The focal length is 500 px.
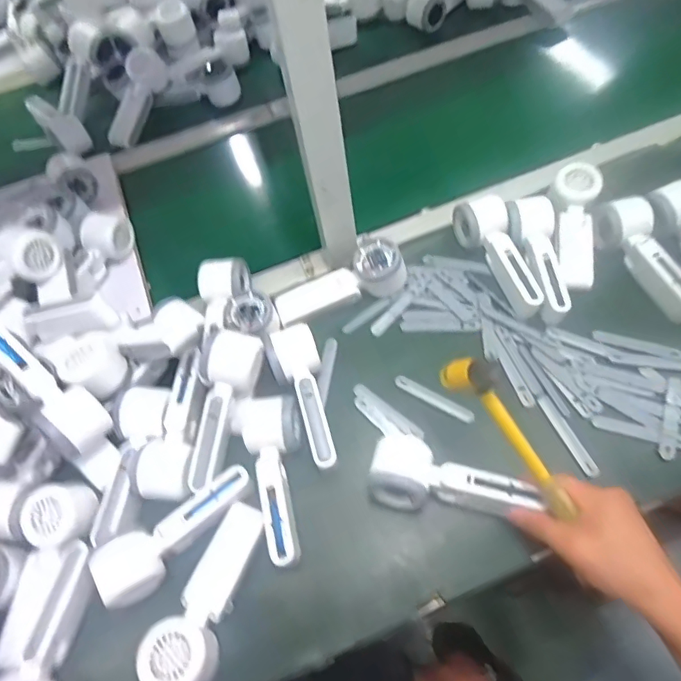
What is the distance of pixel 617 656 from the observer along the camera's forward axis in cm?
57.2

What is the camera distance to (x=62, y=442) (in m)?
0.488

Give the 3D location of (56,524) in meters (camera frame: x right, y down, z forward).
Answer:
(-0.275, 0.178, 0.488)

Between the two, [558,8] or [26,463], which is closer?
[26,463]

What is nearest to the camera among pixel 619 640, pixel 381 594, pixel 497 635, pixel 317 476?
pixel 381 594

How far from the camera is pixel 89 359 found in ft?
1.736

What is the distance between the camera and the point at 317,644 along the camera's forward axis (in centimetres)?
45.9

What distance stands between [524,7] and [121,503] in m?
1.042

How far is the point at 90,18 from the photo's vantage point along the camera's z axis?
0.893m

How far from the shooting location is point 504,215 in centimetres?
62.2

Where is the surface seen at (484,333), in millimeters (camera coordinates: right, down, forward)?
(169, -8, 592)

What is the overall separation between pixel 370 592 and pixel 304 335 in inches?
10.70

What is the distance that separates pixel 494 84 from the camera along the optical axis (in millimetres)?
1257

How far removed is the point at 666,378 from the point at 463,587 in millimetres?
317

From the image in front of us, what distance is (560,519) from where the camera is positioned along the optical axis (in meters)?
0.439

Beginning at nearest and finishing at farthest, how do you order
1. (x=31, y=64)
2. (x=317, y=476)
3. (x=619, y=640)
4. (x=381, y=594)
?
1. (x=381, y=594)
2. (x=317, y=476)
3. (x=619, y=640)
4. (x=31, y=64)

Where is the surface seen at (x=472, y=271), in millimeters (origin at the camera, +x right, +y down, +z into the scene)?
(168, -88, 640)

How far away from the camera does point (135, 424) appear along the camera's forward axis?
21.57 inches

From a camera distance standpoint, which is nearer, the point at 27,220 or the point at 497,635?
the point at 27,220

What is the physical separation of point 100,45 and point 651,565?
3.398 ft

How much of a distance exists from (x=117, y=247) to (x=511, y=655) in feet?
3.687

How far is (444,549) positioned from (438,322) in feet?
0.841

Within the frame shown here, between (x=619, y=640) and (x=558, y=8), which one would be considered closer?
(x=619, y=640)
